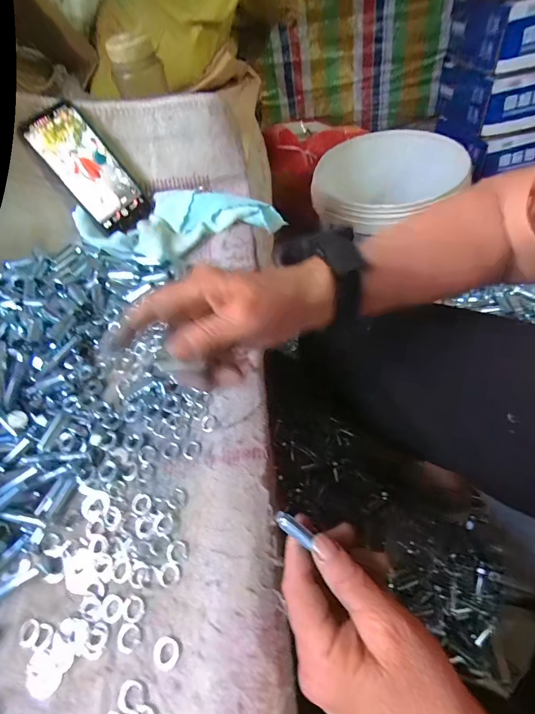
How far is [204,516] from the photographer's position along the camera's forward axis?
252 millimetres

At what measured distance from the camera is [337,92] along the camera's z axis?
1073 millimetres

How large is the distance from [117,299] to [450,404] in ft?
1.433

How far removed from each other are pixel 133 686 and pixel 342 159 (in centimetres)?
99.3

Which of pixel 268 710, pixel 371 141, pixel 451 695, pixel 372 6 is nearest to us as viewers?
pixel 451 695

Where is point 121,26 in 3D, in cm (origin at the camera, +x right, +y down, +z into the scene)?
(-30.2, -68.0, 71.6)

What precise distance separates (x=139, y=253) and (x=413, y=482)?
22.58 inches

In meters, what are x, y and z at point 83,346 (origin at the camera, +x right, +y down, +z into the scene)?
(-0.189, -0.011, 0.356)

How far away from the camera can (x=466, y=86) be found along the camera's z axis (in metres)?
0.893

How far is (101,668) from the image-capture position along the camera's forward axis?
8.40 inches

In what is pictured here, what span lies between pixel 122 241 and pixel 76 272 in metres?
0.066

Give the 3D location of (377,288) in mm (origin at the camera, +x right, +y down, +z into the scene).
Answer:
(86, -53, 269)

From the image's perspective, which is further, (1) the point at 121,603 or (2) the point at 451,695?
(1) the point at 121,603

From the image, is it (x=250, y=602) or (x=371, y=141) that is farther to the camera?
(x=371, y=141)

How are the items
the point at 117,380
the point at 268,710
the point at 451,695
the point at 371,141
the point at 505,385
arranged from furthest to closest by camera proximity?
the point at 371,141, the point at 505,385, the point at 117,380, the point at 268,710, the point at 451,695

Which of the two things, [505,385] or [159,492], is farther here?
[505,385]

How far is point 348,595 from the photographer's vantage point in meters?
0.187

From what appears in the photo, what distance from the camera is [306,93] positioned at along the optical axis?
109.6 centimetres

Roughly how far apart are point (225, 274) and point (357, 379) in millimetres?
332

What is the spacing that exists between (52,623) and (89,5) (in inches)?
39.89

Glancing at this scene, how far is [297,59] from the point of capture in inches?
40.28

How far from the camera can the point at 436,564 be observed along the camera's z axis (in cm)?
54.6

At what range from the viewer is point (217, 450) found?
27.6 centimetres
